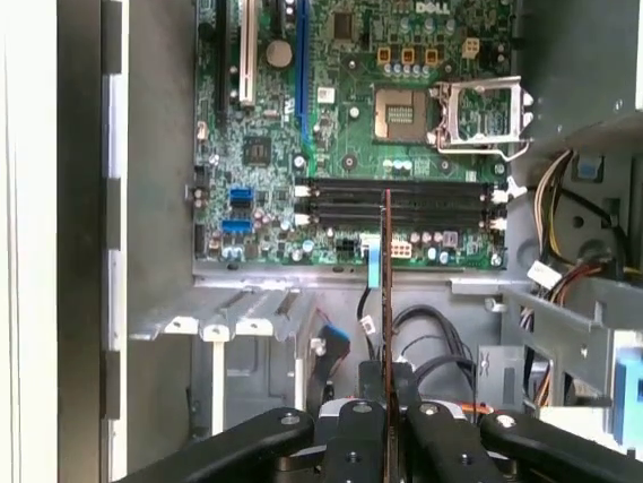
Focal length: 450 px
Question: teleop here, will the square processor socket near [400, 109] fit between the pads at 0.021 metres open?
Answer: no

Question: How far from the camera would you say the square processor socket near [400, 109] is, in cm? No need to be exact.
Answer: 35 centimetres

